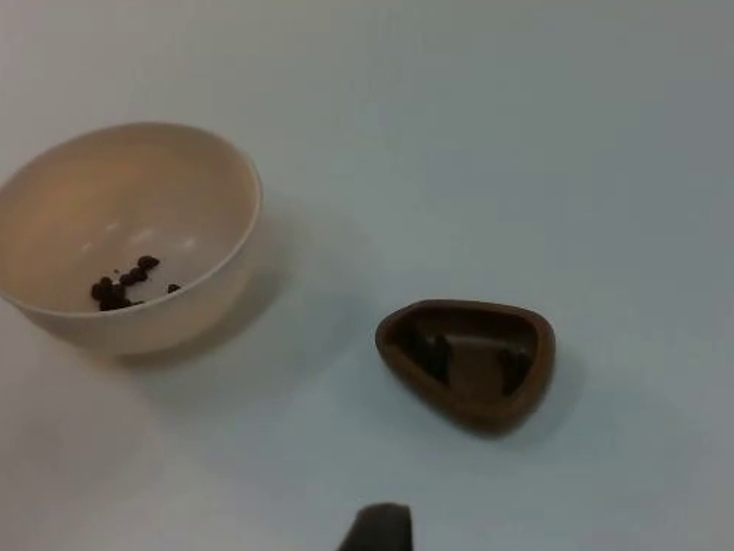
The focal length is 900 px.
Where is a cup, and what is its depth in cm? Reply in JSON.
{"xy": [471, 410], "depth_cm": 43.9}
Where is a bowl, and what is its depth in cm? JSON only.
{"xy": [124, 198], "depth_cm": 53.4}
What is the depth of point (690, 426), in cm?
45.4
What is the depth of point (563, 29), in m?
0.692
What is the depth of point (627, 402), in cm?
46.5
